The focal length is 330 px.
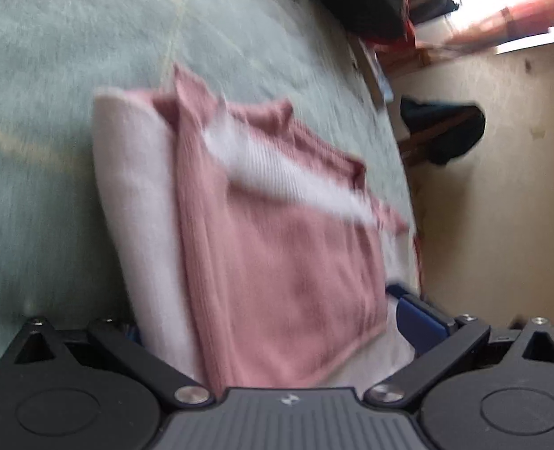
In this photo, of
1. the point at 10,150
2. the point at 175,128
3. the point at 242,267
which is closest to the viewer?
the point at 10,150

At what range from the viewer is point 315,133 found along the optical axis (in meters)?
0.342

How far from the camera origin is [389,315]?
0.381 meters

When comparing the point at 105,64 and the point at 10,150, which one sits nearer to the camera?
the point at 10,150

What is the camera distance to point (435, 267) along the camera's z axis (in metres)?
1.735

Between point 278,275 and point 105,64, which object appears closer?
point 105,64

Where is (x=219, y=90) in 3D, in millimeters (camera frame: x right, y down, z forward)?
(-40, -92, 213)

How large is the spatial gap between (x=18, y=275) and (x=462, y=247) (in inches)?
76.59

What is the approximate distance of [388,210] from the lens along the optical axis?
453mm

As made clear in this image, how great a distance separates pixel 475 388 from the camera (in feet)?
0.176

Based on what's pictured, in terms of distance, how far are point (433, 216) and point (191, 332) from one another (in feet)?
6.279

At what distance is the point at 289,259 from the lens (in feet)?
0.665

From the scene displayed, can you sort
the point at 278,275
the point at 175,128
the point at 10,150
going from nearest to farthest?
the point at 10,150 → the point at 175,128 → the point at 278,275

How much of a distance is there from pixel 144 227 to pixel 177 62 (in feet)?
0.405

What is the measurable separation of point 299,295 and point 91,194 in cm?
13.3

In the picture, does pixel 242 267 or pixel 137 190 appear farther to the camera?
pixel 242 267

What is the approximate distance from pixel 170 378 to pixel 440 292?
6.310 feet

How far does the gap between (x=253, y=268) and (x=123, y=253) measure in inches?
3.13

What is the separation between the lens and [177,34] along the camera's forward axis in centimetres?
18.5

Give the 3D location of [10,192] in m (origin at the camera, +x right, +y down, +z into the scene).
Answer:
(-0.091, -0.010, 0.086)

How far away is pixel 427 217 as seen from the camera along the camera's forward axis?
1798 mm

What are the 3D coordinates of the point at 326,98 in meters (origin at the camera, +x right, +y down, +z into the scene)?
(0.066, -0.169, 0.419)

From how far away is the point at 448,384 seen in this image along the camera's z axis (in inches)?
2.27
